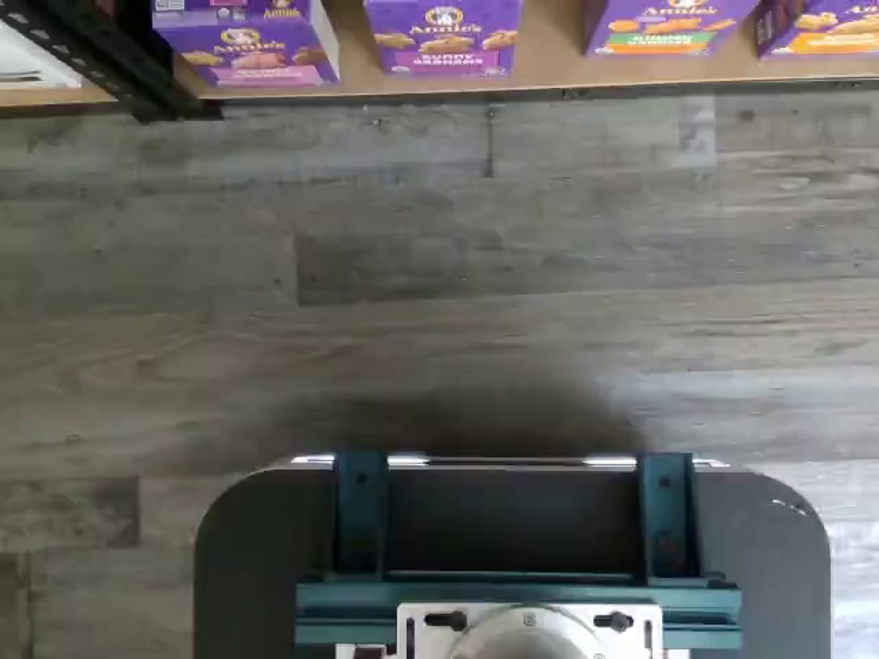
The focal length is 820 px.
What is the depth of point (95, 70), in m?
0.82
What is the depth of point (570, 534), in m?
0.65
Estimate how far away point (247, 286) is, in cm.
99.3
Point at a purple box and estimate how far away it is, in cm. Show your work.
Pixel: (464, 37)
Edge pixels: (375, 38), (515, 38)
Size in the image = 515 - 375 = 140 px
Physical size ≈ 13.5 cm
Depth = focal length × physical size / size in the image = 820 × 13.5 / 140 = 79.1 cm
